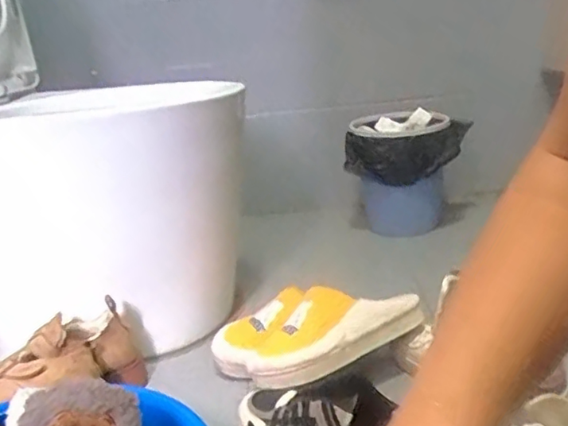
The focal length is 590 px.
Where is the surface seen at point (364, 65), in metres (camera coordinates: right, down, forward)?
(0.208, -0.381, 1.511)

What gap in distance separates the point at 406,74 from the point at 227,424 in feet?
3.690

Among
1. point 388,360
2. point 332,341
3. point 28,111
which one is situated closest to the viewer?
point 332,341

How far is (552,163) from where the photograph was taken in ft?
1.078

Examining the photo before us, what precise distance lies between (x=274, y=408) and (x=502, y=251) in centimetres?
43.3

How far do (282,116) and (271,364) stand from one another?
803 mm

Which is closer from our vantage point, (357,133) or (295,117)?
(357,133)

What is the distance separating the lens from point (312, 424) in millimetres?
615

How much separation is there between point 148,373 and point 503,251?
651 millimetres

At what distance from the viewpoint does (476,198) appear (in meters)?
1.355

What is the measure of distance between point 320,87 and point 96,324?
86.6 centimetres

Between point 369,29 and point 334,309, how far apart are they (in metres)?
0.938

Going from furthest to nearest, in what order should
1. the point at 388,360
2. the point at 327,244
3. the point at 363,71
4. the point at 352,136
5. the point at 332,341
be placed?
the point at 363,71, the point at 327,244, the point at 352,136, the point at 388,360, the point at 332,341

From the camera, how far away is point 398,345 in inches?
31.48

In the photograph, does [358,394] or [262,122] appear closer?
[358,394]

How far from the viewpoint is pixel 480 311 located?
28.9cm

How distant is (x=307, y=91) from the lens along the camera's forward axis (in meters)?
1.426

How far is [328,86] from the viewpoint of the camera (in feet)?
4.807

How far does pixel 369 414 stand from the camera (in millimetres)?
629

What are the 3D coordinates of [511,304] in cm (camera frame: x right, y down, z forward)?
(11.1, 4.5, 28.7)

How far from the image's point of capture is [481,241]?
333 mm

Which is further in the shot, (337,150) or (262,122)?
(337,150)

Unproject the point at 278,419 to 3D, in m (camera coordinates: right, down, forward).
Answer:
(-0.006, 0.231, 0.656)
